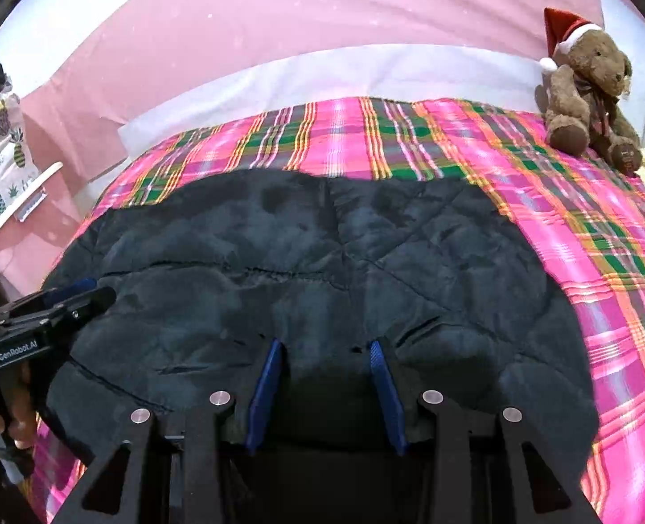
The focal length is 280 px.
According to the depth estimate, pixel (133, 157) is 81 cm from the camera.
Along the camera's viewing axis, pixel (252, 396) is 7 cm out.
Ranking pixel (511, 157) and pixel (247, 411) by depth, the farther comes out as pixel (511, 157).
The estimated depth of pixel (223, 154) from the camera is 53 cm.
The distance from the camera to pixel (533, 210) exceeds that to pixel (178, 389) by 17 cm.
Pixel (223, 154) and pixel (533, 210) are 57 cm apart.
